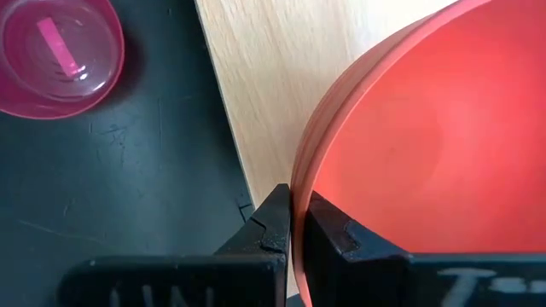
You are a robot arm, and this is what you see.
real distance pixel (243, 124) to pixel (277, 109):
2.1 centimetres
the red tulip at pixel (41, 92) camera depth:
Not in this picture
